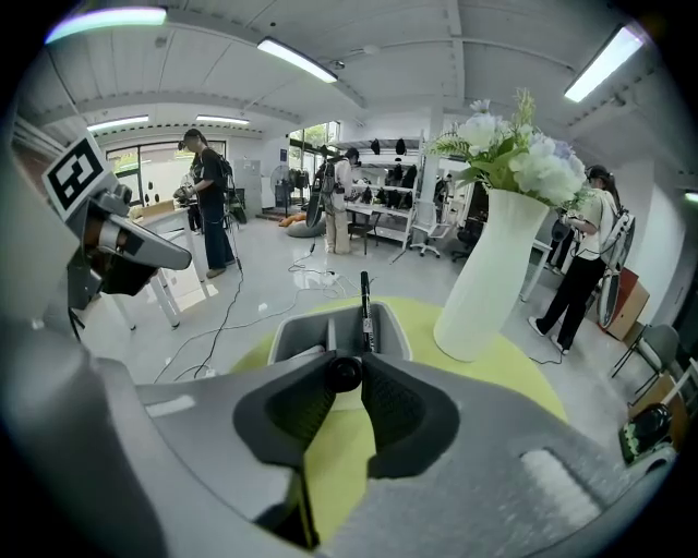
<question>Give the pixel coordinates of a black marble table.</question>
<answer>There isn't a black marble table in this view.</answer>
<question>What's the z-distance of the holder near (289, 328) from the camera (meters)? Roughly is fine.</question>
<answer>~0.2 meters</answer>
